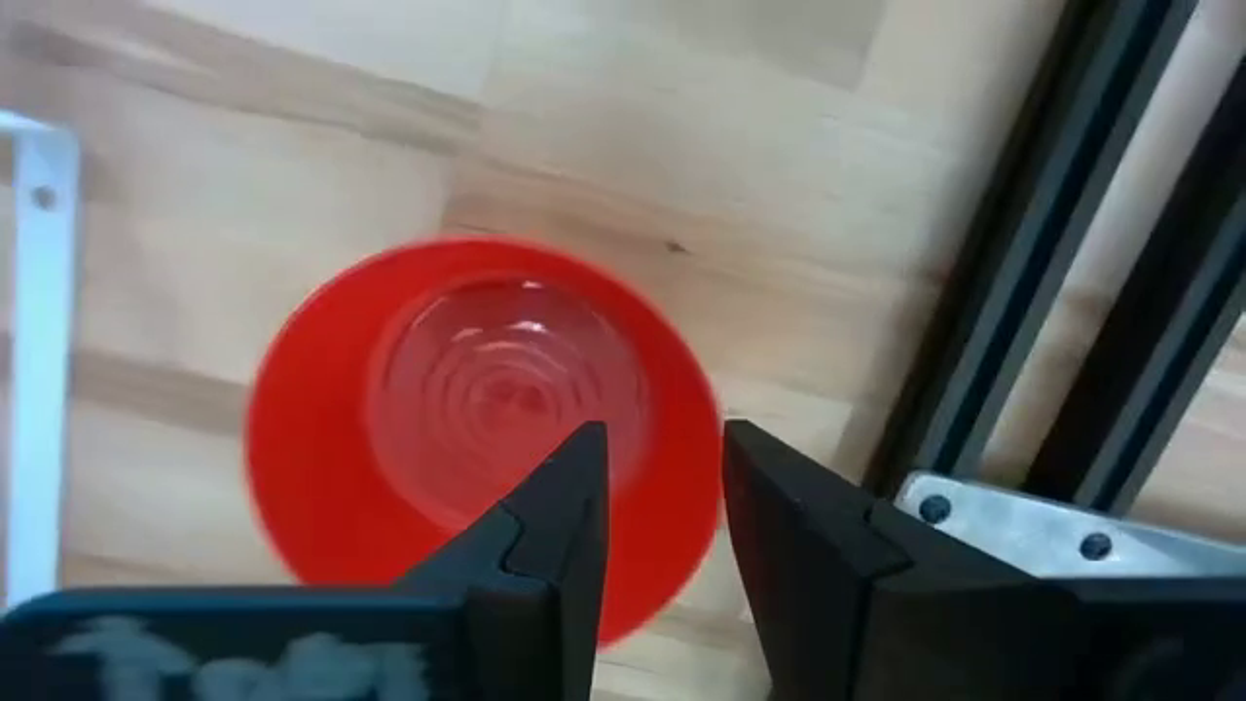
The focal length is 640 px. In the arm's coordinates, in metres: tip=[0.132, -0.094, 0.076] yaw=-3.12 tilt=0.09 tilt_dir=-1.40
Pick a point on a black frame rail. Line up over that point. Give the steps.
Black frame rail: at (1052, 293)
Going straight down, the gripper lands at: (663, 352)
Offset right in the picture ~ 0.106 m
Offset up in the picture ~ 0.016 m
Picture right, in the arm's axes = (cos(yaw), sin(yaw)) = (cos(-3.12), sin(-3.12)) = (-1.000, -0.022)
Picture up, in the arm's axes = (-sin(yaw), cos(yaw)) = (0.022, -1.000)
Move = offset right * picture right + offset up * picture up = 0.106 * (-1.000, -0.022) + 0.016 * (0.022, -1.000) = (-0.106, -0.018) m
Goal = tip + move = (0.132, -0.094) + (-0.106, -0.018) = (0.026, -0.112) m
Length of the move = sqrt((-0.106)**2 + (-0.018)**2) = 0.108 m
Lined up already (within 0.02 m)? 0.108 >= 0.02, so no
